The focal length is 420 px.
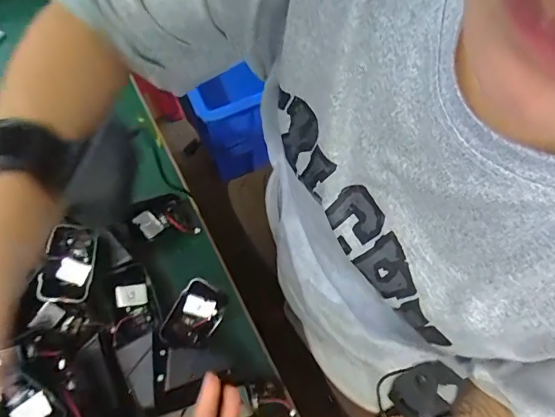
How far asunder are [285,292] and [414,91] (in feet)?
1.235

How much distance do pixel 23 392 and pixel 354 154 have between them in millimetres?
326

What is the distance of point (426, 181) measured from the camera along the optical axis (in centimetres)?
24.2

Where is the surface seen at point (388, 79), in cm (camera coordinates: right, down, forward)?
(6.4, -7.4, 24.3)

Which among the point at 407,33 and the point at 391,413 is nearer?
the point at 407,33

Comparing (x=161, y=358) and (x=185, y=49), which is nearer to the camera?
(x=185, y=49)

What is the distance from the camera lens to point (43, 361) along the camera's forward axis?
1.142 ft

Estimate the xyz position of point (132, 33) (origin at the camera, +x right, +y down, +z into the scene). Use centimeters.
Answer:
(-10.3, -12.3, 29.9)

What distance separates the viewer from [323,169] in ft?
0.983

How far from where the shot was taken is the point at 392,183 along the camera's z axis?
27.5cm

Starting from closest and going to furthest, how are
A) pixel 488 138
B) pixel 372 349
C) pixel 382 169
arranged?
pixel 488 138 → pixel 382 169 → pixel 372 349

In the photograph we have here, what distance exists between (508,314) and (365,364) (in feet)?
0.950

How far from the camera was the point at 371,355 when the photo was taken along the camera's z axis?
0.488 m

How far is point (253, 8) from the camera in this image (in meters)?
0.268

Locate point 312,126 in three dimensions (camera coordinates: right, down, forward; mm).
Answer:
(26, -60, 312)

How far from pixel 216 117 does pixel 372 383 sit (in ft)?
1.422

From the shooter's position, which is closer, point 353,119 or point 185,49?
point 353,119

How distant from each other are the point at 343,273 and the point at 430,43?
254 millimetres

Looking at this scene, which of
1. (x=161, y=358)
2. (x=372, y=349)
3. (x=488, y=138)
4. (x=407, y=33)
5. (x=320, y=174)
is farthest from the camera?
(x=372, y=349)

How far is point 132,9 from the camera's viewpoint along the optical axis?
28.5 centimetres

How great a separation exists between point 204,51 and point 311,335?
1.239 feet

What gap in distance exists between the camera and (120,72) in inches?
15.03

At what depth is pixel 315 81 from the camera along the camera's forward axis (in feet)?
0.934
